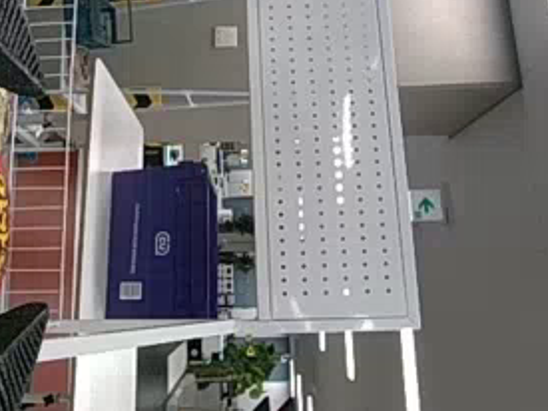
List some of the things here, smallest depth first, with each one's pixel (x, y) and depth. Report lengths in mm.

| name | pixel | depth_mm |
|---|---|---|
| dark blue box | [164, 220] | 1397 |
| green exit sign | [427, 206] | 3104 |

